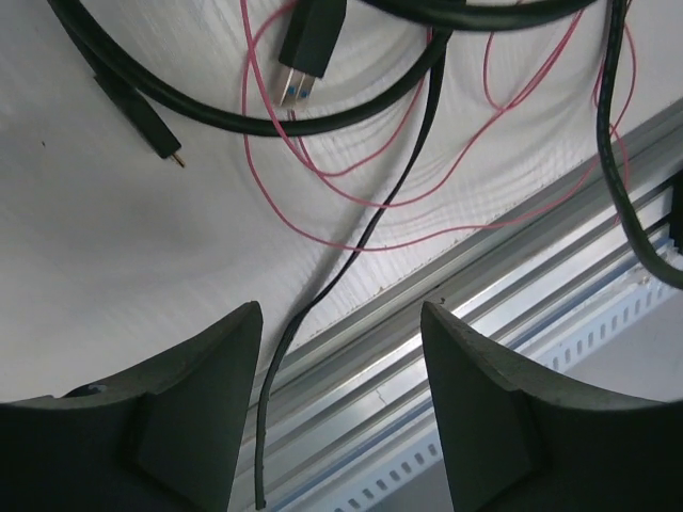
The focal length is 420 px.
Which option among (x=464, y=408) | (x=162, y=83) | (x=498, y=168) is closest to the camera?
(x=464, y=408)

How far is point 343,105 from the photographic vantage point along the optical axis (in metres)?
0.152

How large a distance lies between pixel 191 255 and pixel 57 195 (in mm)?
47

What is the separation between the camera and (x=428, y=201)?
19.0cm

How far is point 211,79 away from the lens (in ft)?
0.433

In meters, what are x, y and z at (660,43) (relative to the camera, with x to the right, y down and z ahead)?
(0.151, -0.104, 0.197)

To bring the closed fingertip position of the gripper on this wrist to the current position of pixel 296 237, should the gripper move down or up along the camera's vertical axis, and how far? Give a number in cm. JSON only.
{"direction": "up", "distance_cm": 2.8}

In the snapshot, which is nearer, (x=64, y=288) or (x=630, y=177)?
(x=64, y=288)

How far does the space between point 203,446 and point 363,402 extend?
0.163 meters

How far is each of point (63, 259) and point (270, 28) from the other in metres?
0.103

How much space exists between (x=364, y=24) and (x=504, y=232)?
0.129 m

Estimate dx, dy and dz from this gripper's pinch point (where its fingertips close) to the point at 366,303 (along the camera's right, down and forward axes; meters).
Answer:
(0.013, 0.003, 0.056)

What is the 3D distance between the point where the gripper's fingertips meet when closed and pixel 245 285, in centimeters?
4.6

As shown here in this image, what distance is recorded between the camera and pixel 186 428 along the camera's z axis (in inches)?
3.14

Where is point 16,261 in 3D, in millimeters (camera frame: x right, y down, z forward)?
(-107, 0, 136)

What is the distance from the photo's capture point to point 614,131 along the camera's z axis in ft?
0.705

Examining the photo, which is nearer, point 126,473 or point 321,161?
point 126,473

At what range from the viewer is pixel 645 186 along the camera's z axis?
24.9 centimetres

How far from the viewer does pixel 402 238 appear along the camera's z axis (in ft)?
0.638

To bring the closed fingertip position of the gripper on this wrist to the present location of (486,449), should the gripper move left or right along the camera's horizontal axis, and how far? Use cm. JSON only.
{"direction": "right", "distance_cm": 3.0}

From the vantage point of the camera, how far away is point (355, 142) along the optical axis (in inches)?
6.39

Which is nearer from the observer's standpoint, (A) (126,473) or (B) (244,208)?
(A) (126,473)

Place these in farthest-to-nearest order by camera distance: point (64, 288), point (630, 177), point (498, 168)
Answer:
point (630, 177), point (498, 168), point (64, 288)

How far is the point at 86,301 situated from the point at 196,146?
7.0 centimetres

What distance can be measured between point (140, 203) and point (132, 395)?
0.092 meters

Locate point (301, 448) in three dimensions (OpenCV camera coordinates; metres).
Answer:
(-0.024, 0.107, 0.241)

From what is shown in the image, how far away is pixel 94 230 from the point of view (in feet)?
0.462
